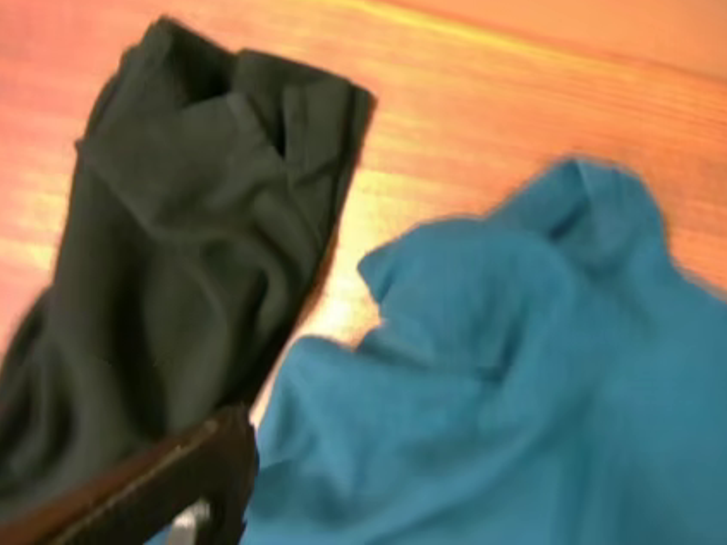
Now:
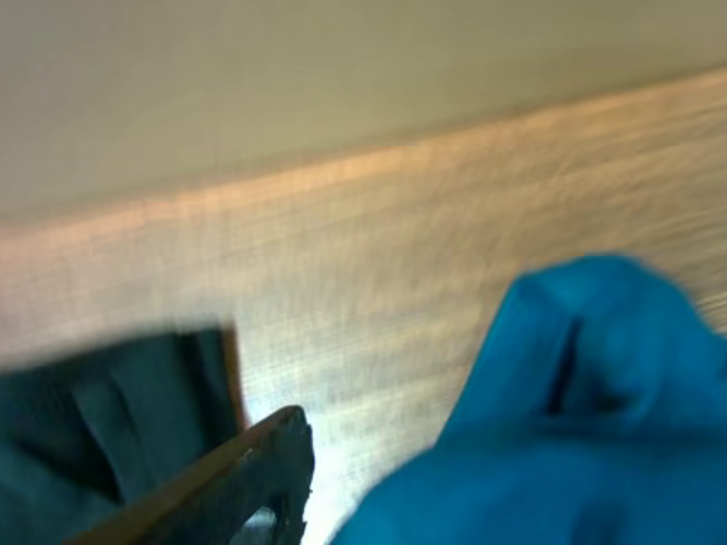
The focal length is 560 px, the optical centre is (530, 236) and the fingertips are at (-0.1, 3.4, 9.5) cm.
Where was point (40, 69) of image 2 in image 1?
out of view
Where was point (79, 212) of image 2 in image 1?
out of view
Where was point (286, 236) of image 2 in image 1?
[436, 64]
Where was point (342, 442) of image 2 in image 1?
[411, 200]
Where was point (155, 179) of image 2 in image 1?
out of view
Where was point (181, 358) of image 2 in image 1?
[347, 100]
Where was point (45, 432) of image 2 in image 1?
[261, 97]
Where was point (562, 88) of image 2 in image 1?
[656, 56]
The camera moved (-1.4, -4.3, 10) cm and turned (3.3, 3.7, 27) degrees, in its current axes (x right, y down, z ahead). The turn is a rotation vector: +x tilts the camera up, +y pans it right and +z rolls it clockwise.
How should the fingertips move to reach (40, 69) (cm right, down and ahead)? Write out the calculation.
In image 1: out of view, so can't triangulate
Depth by eye ≈ 14.9 cm
Right of the camera ≈ -13.2 cm
Down from the camera ≈ -4.5 cm
Offset = (right, down, depth) - fingertips = (-13.2, -4.5, 14.9) - (-0.1, 3.4, 9.5) = (-13.1, -7.9, 5.4) cm
Between the fingers? no
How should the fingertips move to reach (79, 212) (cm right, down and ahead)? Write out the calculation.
In image 1: out of view, so can't triangulate
Depth by eye ≈ 22.9 cm
Right of the camera ≈ -18.7 cm
Down from the camera ≈ -1.0 cm
Offset = (right, down, depth) - fingertips = (-18.7, -1.0, 22.9) - (-0.1, 3.4, 9.5) = (-18.6, -4.4, 13.4) cm
Between the fingers? no
